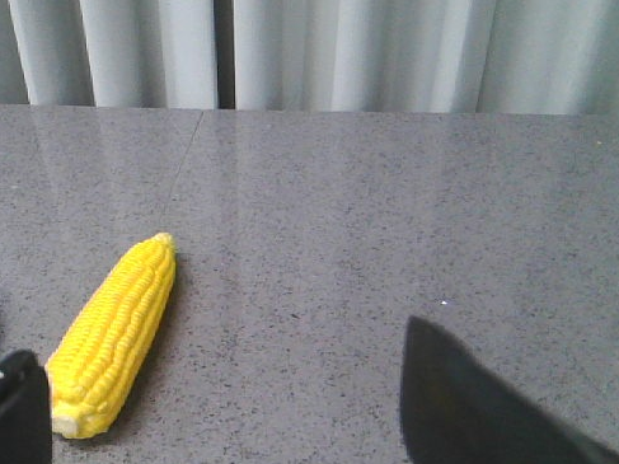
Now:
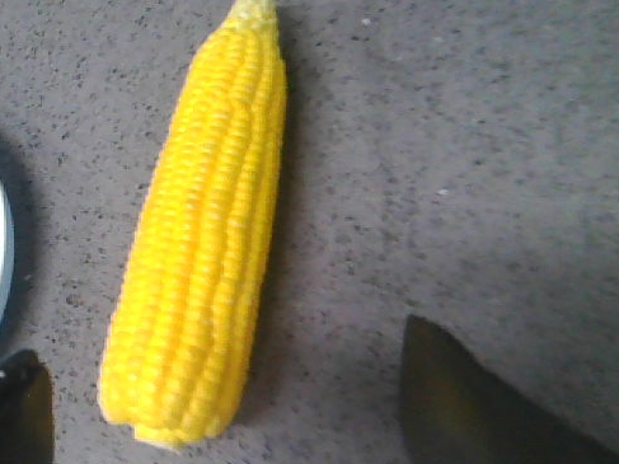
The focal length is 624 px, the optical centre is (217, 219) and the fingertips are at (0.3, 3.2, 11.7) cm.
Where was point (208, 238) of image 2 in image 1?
[121, 315]
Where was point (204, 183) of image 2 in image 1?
[123, 292]
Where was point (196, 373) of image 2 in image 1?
[101, 371]
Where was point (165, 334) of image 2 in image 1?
[88, 350]
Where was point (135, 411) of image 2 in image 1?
[60, 388]
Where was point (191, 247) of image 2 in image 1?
[110, 316]
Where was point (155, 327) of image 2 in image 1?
[82, 347]
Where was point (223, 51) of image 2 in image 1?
[144, 247]
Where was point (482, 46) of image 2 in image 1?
[280, 280]
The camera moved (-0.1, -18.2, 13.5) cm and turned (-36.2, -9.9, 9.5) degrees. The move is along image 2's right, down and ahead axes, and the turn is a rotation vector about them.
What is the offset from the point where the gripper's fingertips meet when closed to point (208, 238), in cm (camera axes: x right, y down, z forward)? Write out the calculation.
In image 1: (121, 315)
Lens distortion: small
Corrected for the turn = (121, 315) rotated by (36.2, 9.9, -9.5) degrees = (211, -96)
Parallax in y = -96 - 238 = -334 px
Pixels from centre = -96 - 219 = -315 px
Depth = (focal length * move down - pixels from centre * move ahead) / parallax = (624 * (-18.2) - (-315) * 13.5) / (-334) = (-11356.8 - (-4252.5)) / (-334) = -7104.3 / (-334) = 21.3 cm
Right of the camera = (x - centre x) * depth / focal length = (208 - 217) * 21.3 / 624 = -0.3 cm
Down from the camera = (y - centre y) * depth / focal length = (238 - 219) * 21.3 / 624 = 0.6 cm
From the fingertips = (right, down, depth) - fingertips = (-0.3, 0.6, 21.3) - (0.3, 3.2, 11.7) = (-0.6, -2.6, 9.6) cm
Is that point where the fingertips would close? no
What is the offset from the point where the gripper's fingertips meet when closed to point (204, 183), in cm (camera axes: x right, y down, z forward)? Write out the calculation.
In image 1: (123, 292)
Lens distortion: small
Corrected for the turn = (123, 292) rotated by (36.2, 9.9, -9.5) degrees = (208, -124)
Parallax in y = -124 - 183 = -307 px
Pixels from centre = -124 - 219 = -343 px
Depth = (focal length * move down - pixels from centre * move ahead) / parallax = (624 * (-18.2) - (-343) * 13.5) / (-307) = (-11356.8 - (-4630.5)) / (-307) = -6726.3 / (-307) = 21.9 cm
Right of the camera = (x - centre x) * depth / focal length = (204 - 217) * 21.9 / 624 = -0.5 cm
Down from the camera = (y - centre y) * depth / focal length = (183 - 219) * 21.9 / 624 = -1.3 cm
From the fingertips = (right, down, depth) - fingertips = (-0.5, -1.3, 21.9) - (0.3, 3.2, 11.7) = (-0.8, -4.5, 10.2) cm
Is that point where the fingertips would close? no
